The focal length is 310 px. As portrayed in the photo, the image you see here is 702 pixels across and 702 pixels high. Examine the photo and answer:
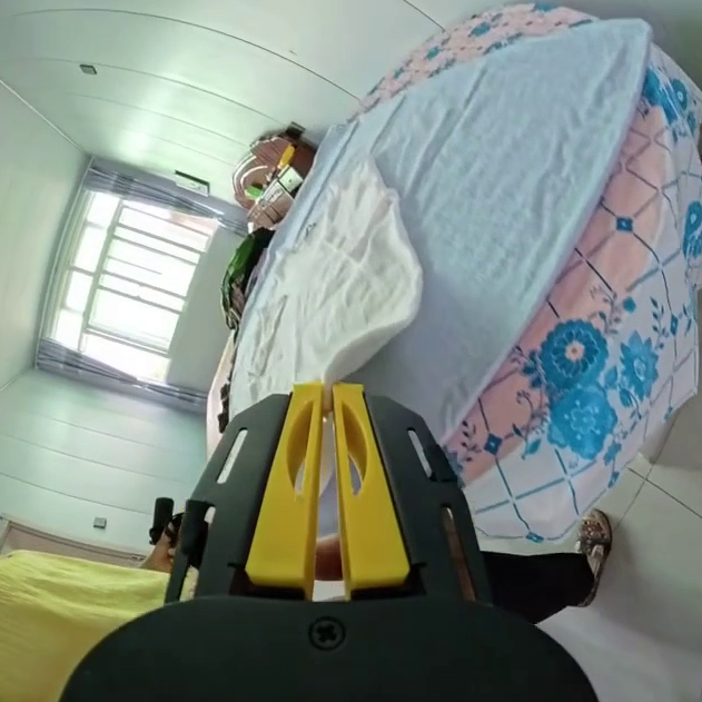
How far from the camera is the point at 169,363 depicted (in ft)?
12.914

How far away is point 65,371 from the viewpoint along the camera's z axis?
3272mm

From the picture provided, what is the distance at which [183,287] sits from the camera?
3.791 m

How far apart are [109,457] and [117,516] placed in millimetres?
808

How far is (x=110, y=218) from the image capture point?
3.126m

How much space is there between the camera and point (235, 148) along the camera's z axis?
2.040 meters

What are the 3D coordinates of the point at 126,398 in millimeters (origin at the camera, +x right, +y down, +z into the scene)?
(-3148, 577, 3628)

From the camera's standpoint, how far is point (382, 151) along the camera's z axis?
0.676 metres

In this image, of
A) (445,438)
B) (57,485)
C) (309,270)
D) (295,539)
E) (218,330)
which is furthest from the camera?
(218,330)

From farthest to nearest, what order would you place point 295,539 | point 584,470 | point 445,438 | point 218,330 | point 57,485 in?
point 218,330, point 57,485, point 445,438, point 584,470, point 295,539

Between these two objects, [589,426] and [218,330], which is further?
[218,330]

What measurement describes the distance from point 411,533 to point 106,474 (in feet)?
12.145

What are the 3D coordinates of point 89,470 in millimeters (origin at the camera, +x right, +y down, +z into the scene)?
(-2725, 1143, 2354)

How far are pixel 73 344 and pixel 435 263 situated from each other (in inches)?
196.60

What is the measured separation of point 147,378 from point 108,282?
1.466 m

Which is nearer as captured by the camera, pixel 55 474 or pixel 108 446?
pixel 55 474

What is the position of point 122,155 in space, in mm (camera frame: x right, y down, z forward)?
(-2424, -2275, 2518)

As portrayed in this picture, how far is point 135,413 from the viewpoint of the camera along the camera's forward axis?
349.6cm

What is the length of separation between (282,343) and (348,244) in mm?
317

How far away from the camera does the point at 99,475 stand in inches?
93.63

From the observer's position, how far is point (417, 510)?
0.221ft

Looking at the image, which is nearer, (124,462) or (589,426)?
(589,426)
